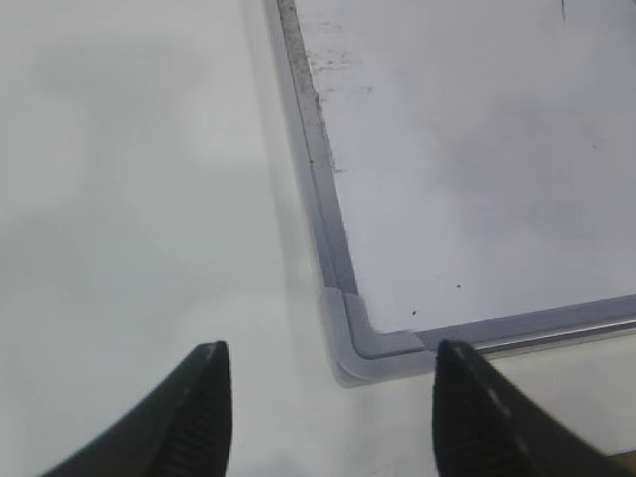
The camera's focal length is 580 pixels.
The actual distance between the point at (x=114, y=432) and the point at (x=366, y=370) is close to 8 inches.
In camera coordinates, the point at (x=542, y=248) has a depth of 12 inches.
From where the picture was taken, the point at (x=366, y=370) is about 11 inches away.
In camera coordinates, the point at (x=205, y=235) has a depth of 12 inches.
The distance from the point at (x=630, y=452) to the point at (x=577, y=237) is 4 inches.
